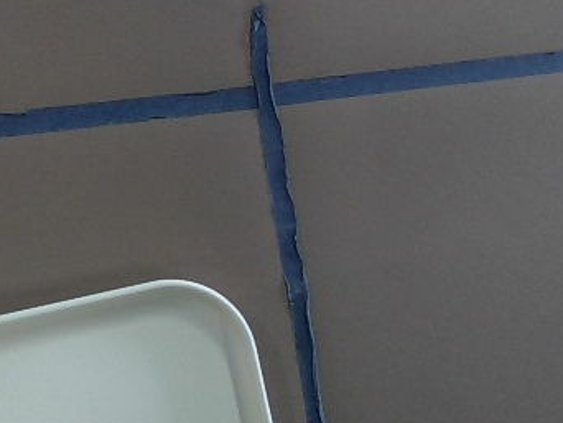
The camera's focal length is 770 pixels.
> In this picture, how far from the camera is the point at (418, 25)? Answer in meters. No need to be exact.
0.35 m
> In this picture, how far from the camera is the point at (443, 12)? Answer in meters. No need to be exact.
0.35 m
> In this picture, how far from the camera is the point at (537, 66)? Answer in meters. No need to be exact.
0.36 m
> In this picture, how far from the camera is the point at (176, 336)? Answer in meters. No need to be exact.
0.31 m
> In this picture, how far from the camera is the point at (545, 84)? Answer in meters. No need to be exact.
0.36 m
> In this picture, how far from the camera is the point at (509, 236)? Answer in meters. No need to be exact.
0.35 m
